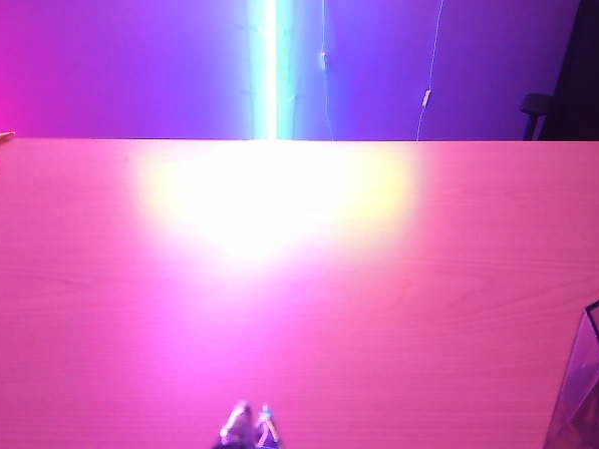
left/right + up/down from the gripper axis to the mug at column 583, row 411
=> right by 5.0 inches, down by 3.0 inches
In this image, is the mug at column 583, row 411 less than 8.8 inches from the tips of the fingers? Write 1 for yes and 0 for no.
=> 1
